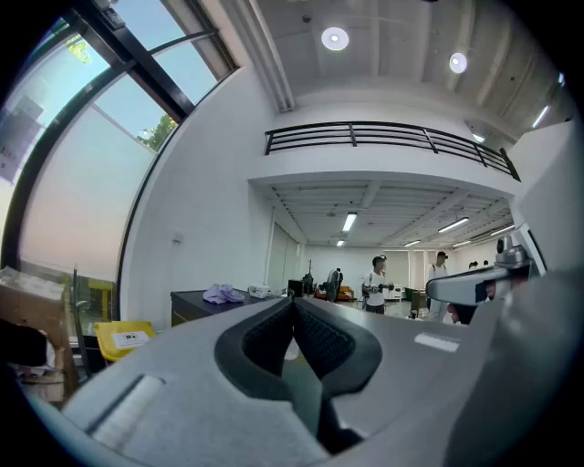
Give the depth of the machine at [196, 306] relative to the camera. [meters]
0.568 m.

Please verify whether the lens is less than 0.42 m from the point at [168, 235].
No.

